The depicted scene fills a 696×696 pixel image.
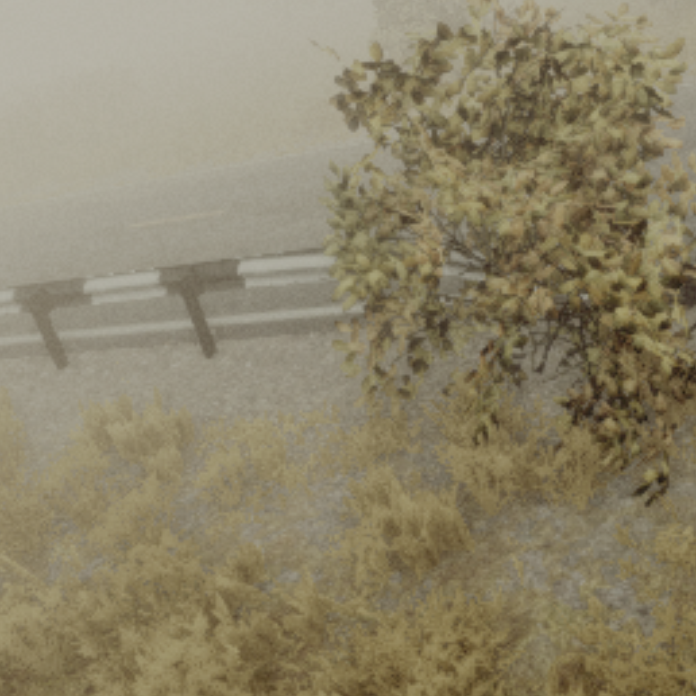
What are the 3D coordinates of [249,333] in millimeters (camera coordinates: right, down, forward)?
(-965, -163, 8781)

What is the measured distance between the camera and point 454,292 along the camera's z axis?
26.4ft

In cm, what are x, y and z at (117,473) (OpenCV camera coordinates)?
(-183, 100, 706)

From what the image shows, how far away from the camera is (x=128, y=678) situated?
5.12 metres

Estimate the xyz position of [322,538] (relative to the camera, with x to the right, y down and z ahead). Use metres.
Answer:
(-0.14, 1.20, 5.53)

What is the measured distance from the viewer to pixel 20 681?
213 inches

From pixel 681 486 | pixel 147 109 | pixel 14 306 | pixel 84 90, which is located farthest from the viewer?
pixel 84 90

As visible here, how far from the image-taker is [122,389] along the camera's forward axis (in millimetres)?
8583

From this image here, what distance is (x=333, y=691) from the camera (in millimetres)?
4191

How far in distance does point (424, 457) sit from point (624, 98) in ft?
8.85

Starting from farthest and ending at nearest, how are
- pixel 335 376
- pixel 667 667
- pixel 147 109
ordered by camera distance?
pixel 147 109, pixel 335 376, pixel 667 667

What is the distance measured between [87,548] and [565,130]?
168 inches

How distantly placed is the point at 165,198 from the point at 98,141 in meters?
11.5

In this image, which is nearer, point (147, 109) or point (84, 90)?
point (147, 109)

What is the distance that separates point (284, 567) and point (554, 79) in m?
3.30

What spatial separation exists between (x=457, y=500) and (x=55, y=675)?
8.73ft

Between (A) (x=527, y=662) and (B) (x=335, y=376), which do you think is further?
(B) (x=335, y=376)

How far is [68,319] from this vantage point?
10.5 m

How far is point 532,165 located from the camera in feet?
14.1

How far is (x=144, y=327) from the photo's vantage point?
957 centimetres

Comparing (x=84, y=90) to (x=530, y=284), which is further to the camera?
(x=84, y=90)

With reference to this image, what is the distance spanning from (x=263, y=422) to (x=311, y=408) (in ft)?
1.35

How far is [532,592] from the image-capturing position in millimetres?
4609
